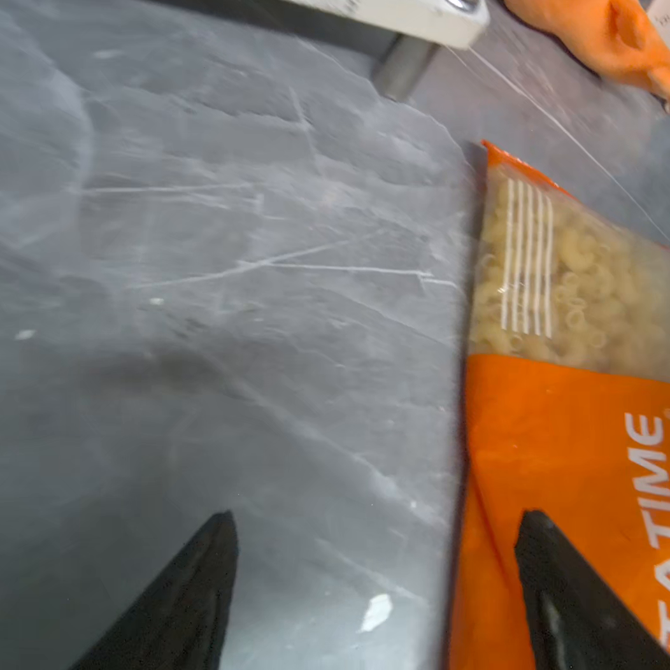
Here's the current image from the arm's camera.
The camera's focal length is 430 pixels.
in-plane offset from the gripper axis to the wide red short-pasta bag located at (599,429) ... right 10.1 cm and down 5.1 cm
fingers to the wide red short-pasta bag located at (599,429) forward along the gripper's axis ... 8.4 cm
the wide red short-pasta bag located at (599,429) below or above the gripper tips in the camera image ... above
